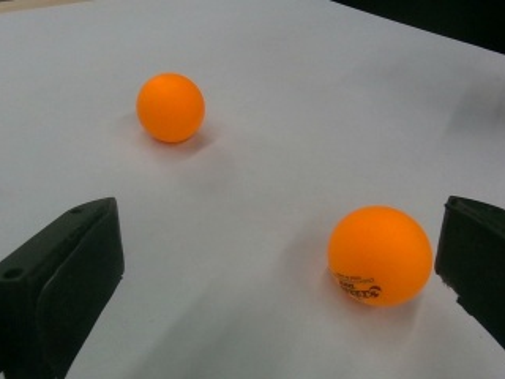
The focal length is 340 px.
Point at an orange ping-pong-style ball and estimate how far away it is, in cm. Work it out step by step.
Pixel: (381, 256)
Edge pixels: (380, 206), (380, 305)
Apparent size = 305 − 206 = 99 px
Physical size ≈ 3.8 cm
Depth = focal length × physical size / apparent size = 340 × 3.8 / 99 = 13.1 cm
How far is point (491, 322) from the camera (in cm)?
6.8
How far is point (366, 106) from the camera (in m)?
0.27
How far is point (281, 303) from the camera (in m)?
0.14
